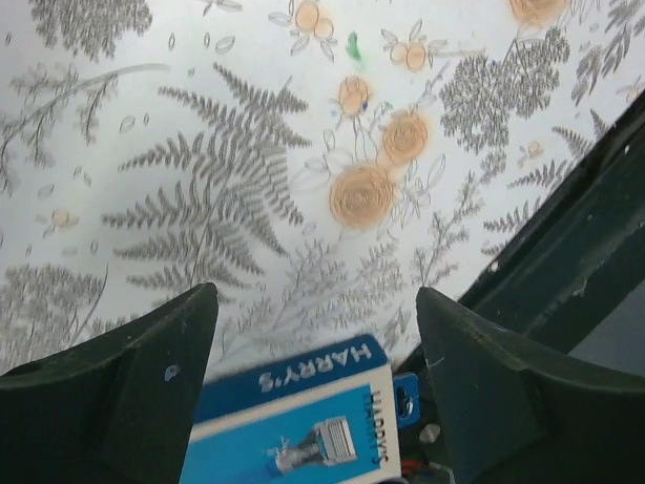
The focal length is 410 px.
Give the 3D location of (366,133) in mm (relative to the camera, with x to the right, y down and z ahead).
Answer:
(24, -59, 227)

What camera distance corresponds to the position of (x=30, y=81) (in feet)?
0.58

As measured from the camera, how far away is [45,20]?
170 mm

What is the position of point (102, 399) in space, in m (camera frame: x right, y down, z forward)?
(-0.039, 0.028, 0.072)

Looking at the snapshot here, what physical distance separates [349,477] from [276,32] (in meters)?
0.29

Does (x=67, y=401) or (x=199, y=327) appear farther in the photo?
(x=199, y=327)

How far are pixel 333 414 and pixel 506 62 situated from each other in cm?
23.6

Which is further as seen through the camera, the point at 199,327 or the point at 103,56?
the point at 103,56

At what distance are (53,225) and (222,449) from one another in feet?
0.53

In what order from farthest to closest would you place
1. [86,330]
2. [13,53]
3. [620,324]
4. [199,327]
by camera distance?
1. [620,324]
2. [86,330]
3. [13,53]
4. [199,327]

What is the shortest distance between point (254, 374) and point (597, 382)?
23.1cm

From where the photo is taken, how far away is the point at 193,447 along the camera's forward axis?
245 millimetres

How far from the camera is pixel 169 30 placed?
0.18m

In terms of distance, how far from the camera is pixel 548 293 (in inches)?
12.67

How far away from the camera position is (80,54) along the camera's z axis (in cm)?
17.7

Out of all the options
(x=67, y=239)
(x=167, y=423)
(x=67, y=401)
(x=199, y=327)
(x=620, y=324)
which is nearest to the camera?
(x=67, y=401)

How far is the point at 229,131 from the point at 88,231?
89 mm

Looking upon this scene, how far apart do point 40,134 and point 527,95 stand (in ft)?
0.85

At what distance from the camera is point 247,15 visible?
188 millimetres

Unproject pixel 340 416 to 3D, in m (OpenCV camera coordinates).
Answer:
(0.012, 0.114, 0.268)

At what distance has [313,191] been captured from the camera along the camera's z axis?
233mm

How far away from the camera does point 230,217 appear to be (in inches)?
8.92

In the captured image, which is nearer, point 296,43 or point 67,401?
point 67,401
